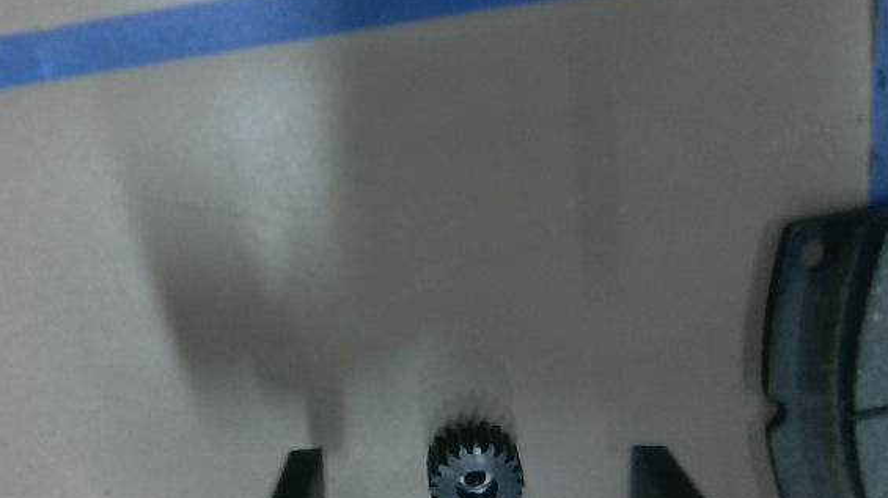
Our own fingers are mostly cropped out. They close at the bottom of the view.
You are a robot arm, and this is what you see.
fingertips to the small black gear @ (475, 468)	4mm.
